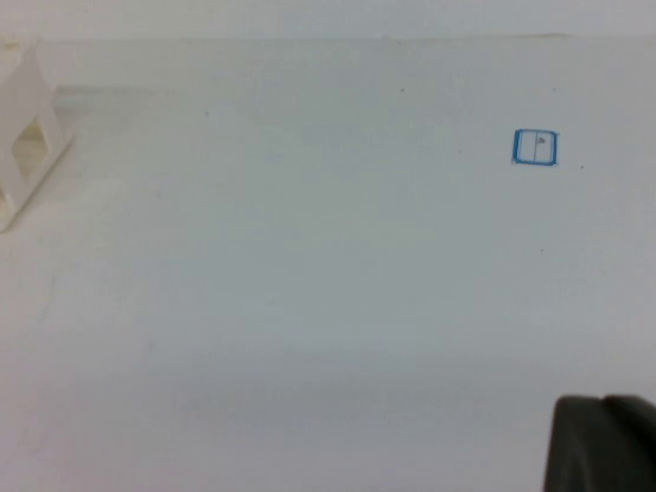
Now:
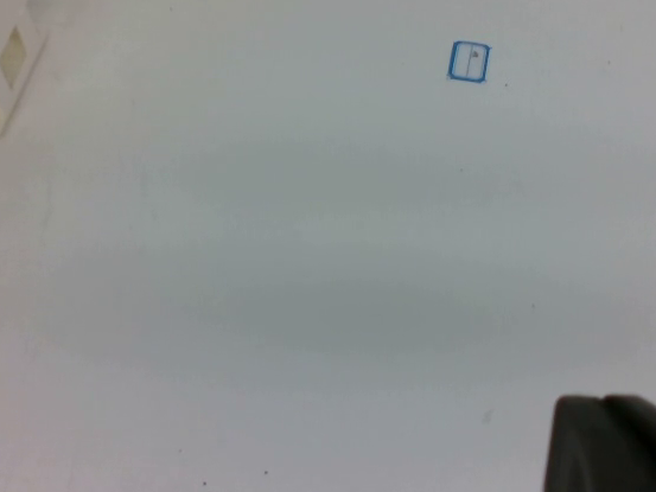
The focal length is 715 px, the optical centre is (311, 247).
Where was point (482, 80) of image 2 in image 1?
[552, 163]
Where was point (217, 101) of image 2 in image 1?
[252, 191]
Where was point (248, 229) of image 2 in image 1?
[284, 319]
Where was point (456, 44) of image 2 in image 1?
[518, 132]
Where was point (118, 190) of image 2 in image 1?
[132, 280]
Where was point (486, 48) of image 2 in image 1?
[554, 134]
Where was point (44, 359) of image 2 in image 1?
[16, 476]
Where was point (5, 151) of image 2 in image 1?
[10, 244]
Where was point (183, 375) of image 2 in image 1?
out of view
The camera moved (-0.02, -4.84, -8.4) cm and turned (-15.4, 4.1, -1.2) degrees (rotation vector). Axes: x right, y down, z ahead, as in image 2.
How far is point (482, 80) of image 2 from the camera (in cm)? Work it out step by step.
In image 1: (552, 163)
Lens distortion: small
With the camera's turn undone = (552, 163) rotated by (15.4, -4.1, 1.2) degrees = (514, -34)
Parallax in y = -34 - 80 = -114 px
Pixels from centre = -34 - 247 = -281 px
Depth = (focal length × move down - pixels from centre × move ahead) / parallax = (715 × (-4.84) - (-281) × (-8.4)) / (-114) = (-3460.6 - 2360.4) / (-114) = -5821 / (-114) = 51.1 cm
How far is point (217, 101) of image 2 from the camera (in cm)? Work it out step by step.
In image 1: (252, 191)
Lens distortion: small
With the camera's turn undone = (252, 191) rotated by (15.4, -4.1, 1.2) degrees = (198, -15)
Parallax in y = -15 - 101 = -116 px
Pixels from centre = -15 - 247 = -262 px
Depth = (focal length × move down - pixels from centre × move ahead) / parallax = (715 × (-4.84) - (-262) × (-8.4)) / (-116) = (-3460.6 - 2200.8) / (-116) = -5661.4 / (-116) = 48.8 cm
